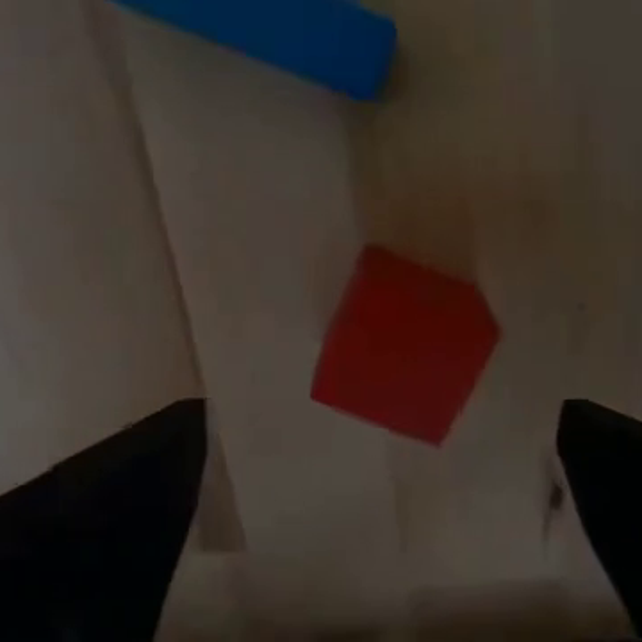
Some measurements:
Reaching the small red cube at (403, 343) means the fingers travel 4 millimeters right, 11 millimeters up and 14 millimeters forward.
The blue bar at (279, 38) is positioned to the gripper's left.
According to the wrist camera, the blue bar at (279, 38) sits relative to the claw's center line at 68 millimeters up.
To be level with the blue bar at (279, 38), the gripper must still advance 12 millimeters.
